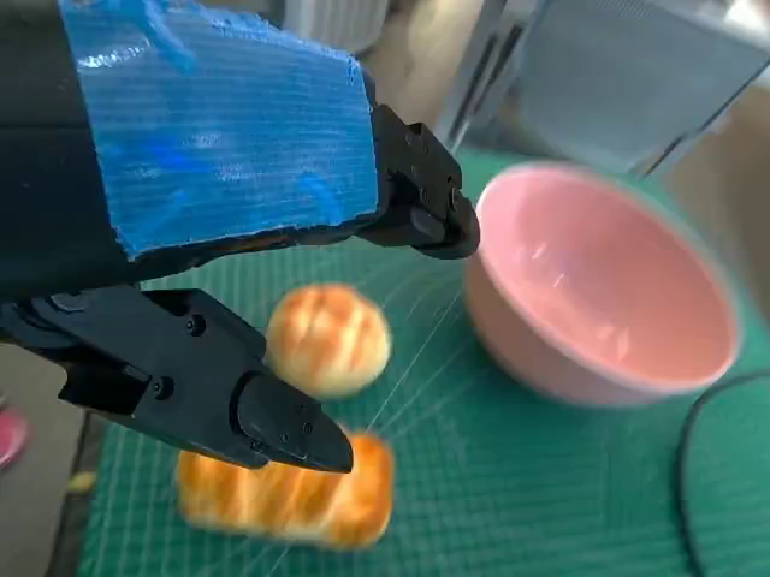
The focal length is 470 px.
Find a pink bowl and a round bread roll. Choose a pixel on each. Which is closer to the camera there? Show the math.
Pink bowl: at (602, 283), depth ≈ 40.8 cm
Round bread roll: at (329, 341), depth ≈ 28.1 cm
Compare the depths: 28.1 < 40.8
Closer: round bread roll
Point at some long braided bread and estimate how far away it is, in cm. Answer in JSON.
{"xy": [289, 495], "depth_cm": 21.9}
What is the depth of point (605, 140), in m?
1.10
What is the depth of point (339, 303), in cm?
30.1
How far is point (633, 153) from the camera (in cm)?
111.0
